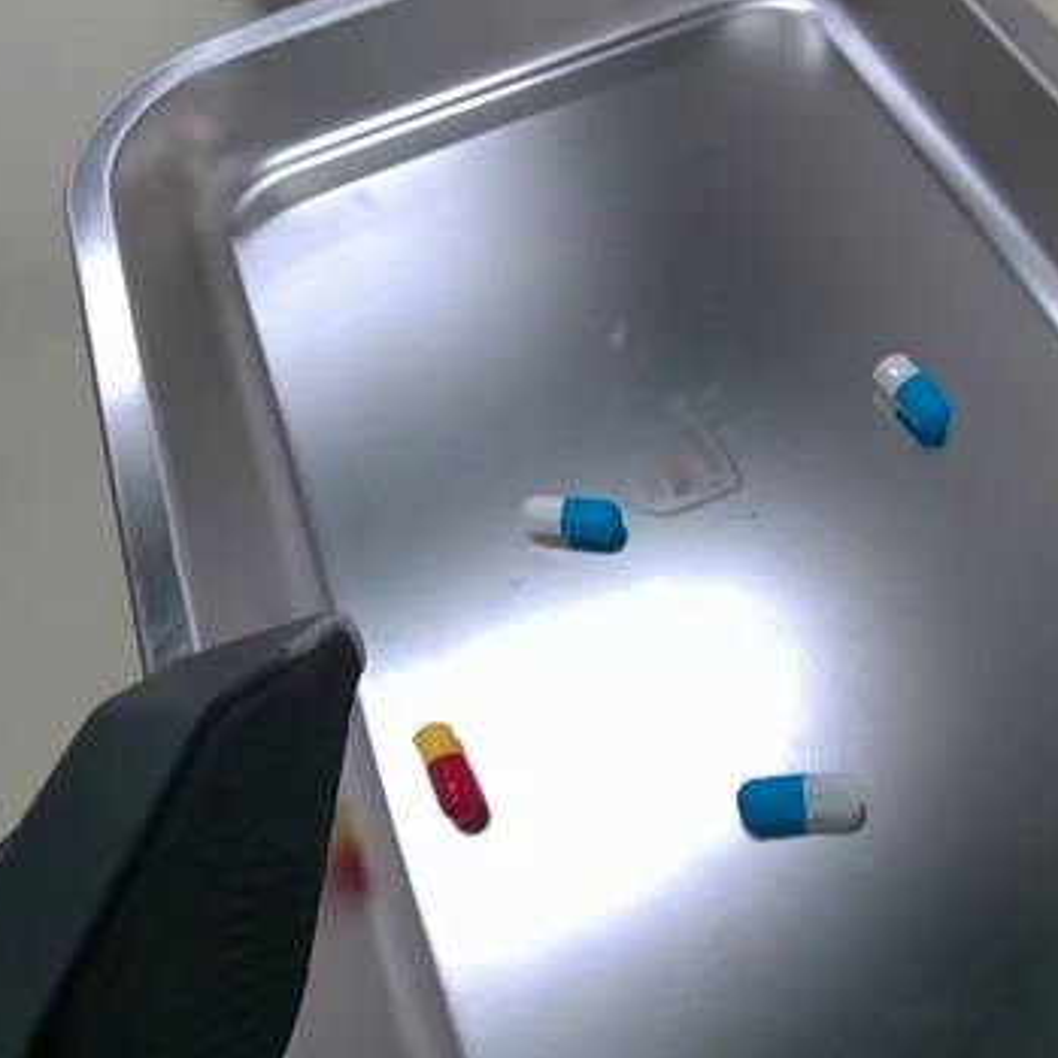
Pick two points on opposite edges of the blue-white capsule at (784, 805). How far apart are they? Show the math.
Real span: about 2.1 cm
Edge pixels: (741, 809), (862, 800)
Span in pixels = sqrt((862 - 741)^2 + (809 - 800)^2) = 121 px
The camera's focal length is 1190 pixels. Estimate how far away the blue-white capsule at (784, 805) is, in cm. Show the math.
Depth = focal length * real span / span in pixels = 1190 * 2.1 / 121 = 20.7 cm
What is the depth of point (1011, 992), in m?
0.182
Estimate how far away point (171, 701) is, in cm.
7.5
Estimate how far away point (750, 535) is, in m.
0.229
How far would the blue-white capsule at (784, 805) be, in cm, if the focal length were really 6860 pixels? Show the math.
Depth = focal length * real span / span in pixels = 6860 * 2.1 / 121 = 119.1 cm
